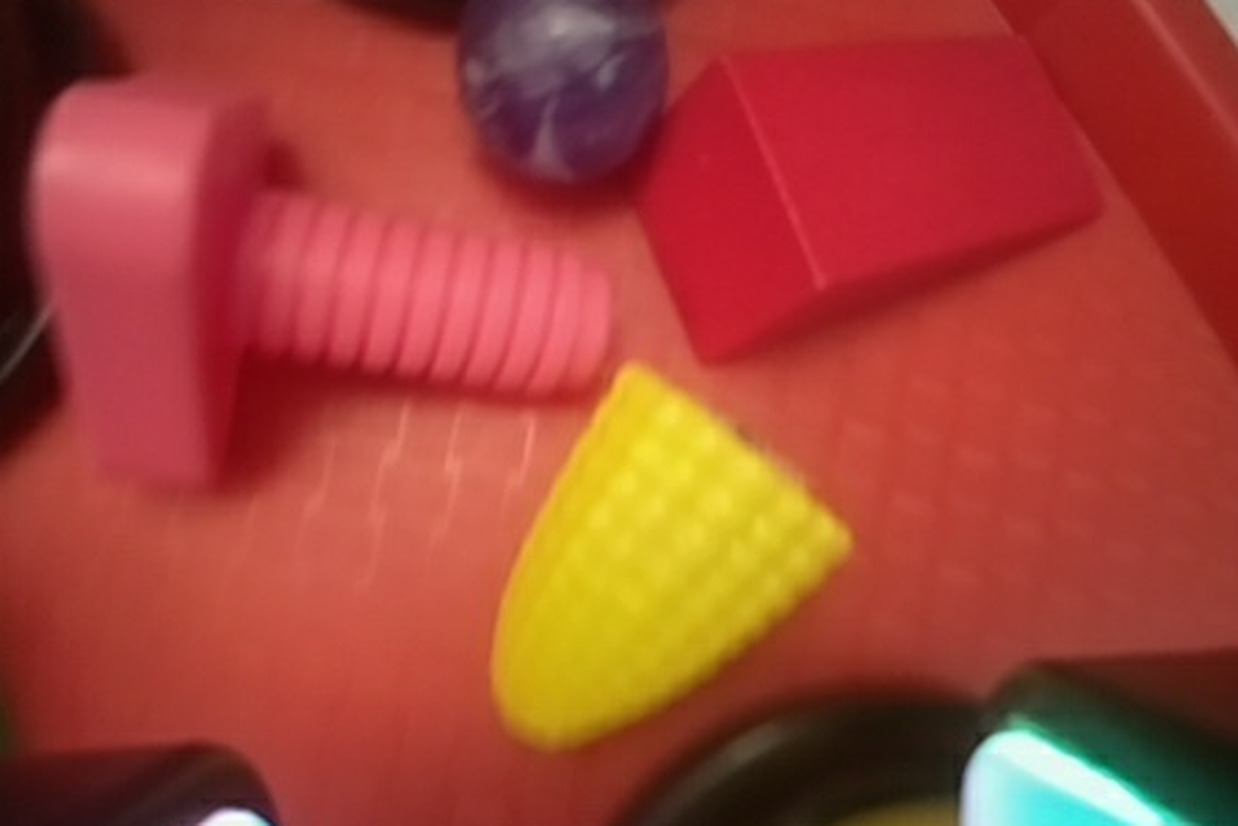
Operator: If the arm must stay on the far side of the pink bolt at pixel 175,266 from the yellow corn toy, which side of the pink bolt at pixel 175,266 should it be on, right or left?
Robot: left
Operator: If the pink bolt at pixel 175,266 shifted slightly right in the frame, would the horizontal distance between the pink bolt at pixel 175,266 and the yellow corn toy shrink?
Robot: yes
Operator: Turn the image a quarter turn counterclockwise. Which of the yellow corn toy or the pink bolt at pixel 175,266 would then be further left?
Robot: the pink bolt
